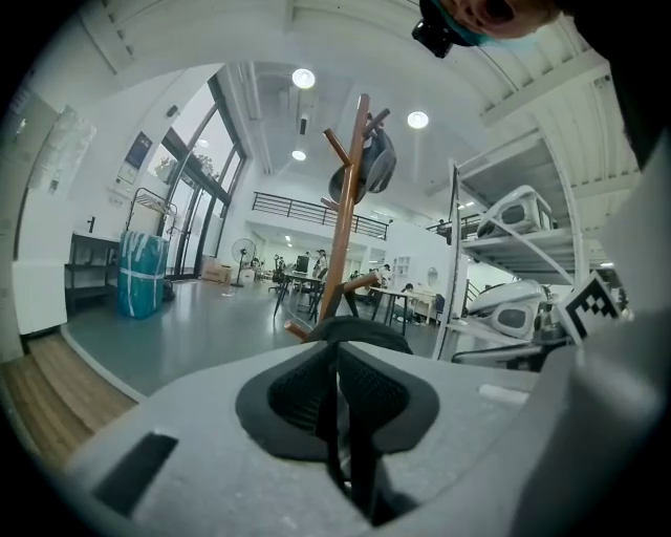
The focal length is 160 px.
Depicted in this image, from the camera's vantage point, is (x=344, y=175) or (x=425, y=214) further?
(x=425, y=214)

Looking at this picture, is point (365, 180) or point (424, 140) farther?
point (424, 140)

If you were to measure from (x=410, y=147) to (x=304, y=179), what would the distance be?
395.8cm

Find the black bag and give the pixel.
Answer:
(356, 330)

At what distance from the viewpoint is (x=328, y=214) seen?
5.945 metres

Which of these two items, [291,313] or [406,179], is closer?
[291,313]

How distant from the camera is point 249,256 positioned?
455.9 cm

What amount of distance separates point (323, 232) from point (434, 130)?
15.453 feet

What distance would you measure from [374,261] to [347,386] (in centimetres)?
610.6

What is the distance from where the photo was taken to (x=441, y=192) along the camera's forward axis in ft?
16.238

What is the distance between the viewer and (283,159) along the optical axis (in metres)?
4.957

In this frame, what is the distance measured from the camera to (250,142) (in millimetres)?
3754

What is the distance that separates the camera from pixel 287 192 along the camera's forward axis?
18.428 ft

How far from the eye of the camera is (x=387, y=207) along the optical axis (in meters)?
6.238

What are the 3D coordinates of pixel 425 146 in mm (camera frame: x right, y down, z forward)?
(2453, -3273, 3400)

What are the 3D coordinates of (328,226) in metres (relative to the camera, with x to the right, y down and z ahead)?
(-0.259, -1.511, 5.930)

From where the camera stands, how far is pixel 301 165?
17.074 feet

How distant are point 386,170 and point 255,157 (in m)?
6.207
